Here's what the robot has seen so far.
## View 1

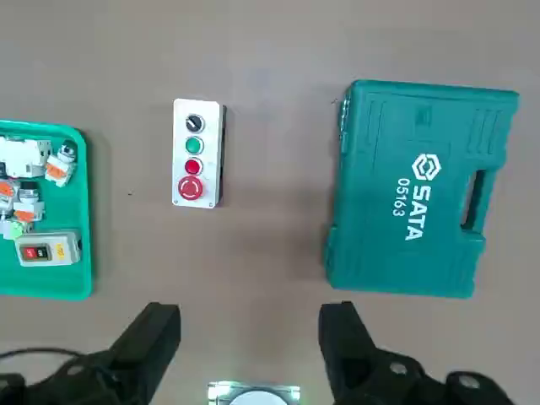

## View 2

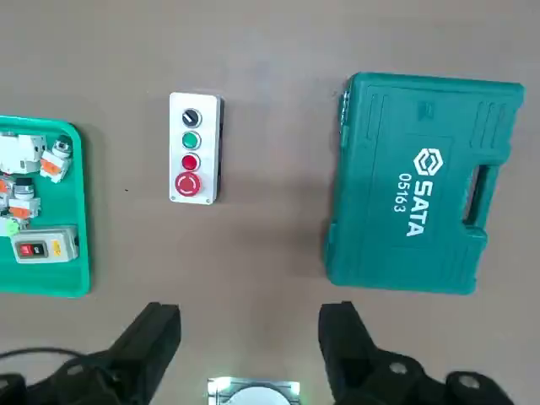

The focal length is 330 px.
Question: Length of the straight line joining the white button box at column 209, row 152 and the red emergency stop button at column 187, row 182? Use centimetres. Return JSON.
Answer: {"answer_cm": 5.8}

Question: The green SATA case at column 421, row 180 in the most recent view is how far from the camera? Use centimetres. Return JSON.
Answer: {"answer_cm": 50.5}

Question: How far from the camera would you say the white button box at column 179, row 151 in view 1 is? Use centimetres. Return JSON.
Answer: {"answer_cm": 51.5}

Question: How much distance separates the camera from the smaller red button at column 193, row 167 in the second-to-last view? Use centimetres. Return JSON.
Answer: {"answer_cm": 51.4}

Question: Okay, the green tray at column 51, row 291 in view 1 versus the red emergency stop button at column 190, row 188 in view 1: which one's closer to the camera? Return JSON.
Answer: {"answer": "red emergency stop button"}

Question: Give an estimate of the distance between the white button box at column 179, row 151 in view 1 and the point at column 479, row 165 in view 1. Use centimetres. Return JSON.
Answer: {"answer_cm": 47.1}

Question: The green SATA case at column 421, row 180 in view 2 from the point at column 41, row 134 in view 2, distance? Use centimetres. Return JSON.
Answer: {"answer_cm": 64.7}

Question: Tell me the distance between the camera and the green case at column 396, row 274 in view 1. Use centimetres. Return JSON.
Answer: {"answer_cm": 55.1}

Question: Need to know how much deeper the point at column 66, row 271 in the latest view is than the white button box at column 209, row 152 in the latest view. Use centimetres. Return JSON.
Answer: {"answer_cm": 13.7}

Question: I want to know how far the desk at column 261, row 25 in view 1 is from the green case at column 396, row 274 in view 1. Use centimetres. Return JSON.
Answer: {"answer_cm": 47.1}

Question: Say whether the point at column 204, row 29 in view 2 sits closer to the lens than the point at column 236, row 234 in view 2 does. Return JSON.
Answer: {"answer": true}

